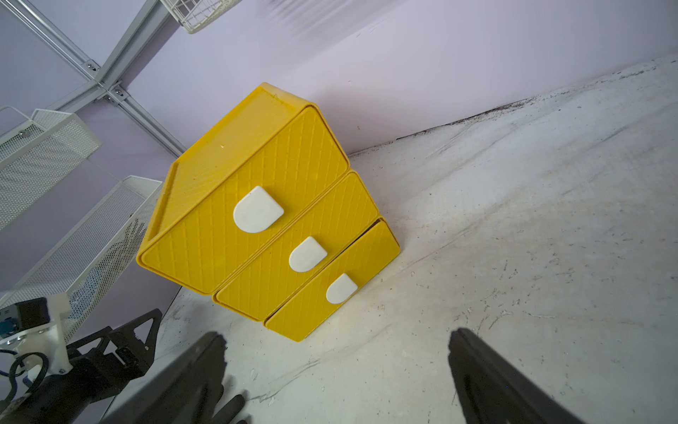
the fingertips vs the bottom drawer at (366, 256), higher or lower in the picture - lower
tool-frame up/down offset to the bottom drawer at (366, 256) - down 3.8 inches
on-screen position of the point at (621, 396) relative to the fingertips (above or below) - below
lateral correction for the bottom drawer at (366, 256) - right
